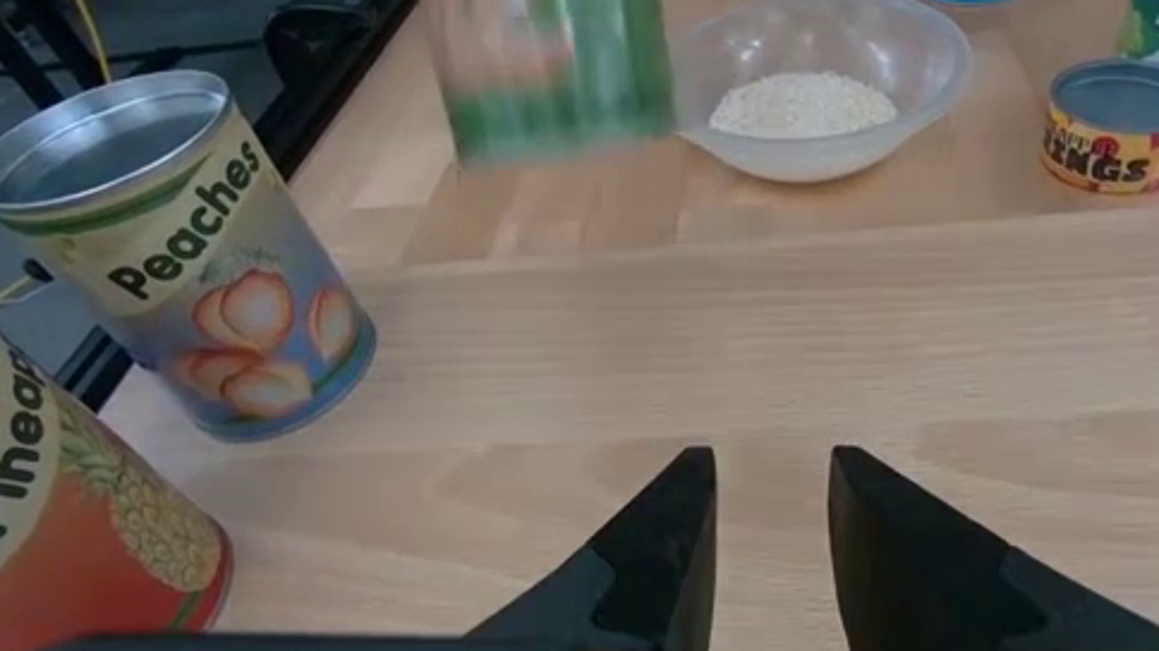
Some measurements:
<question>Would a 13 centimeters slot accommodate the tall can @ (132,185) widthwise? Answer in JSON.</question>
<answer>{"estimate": true}</answer>
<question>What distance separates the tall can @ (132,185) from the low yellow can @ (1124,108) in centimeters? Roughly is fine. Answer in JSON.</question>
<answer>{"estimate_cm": 38}</answer>
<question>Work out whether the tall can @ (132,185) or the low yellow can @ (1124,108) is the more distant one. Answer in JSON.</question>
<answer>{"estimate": "low yellow can"}</answer>
